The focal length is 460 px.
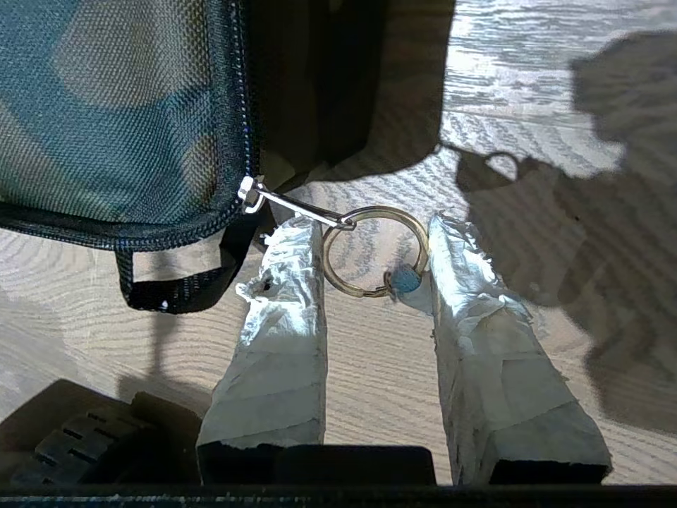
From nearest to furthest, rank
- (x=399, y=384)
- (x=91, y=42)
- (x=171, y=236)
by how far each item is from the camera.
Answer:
(x=91, y=42)
(x=171, y=236)
(x=399, y=384)

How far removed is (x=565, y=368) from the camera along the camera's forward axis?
0.919 ft

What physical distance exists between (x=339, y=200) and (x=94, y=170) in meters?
0.174

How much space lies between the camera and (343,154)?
0.264 m

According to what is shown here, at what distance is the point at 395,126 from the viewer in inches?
10.54

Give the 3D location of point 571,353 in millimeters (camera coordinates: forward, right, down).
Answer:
(276, 142, 61)

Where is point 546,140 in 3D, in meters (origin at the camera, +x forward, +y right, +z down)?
(0.243, 0.111, -0.061)

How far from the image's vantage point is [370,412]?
1.137ft

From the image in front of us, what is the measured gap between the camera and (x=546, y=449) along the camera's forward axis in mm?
69

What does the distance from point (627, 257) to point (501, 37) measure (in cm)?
13.7

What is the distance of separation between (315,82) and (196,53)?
8.6 centimetres

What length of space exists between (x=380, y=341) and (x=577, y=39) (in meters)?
0.213

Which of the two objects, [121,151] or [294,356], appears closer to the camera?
[294,356]

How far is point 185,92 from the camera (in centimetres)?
12.0

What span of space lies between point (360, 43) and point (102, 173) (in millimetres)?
149

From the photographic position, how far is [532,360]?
0.082 metres

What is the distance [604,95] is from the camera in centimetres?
22.7

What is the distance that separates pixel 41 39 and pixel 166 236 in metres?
0.064

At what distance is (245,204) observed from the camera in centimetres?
14.0

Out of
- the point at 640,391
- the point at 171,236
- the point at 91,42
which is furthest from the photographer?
the point at 640,391

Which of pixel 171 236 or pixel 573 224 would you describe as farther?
pixel 573 224

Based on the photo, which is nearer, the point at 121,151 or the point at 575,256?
the point at 121,151

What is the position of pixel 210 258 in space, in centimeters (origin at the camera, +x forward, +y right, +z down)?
(35.0, -9.9, 0.4)
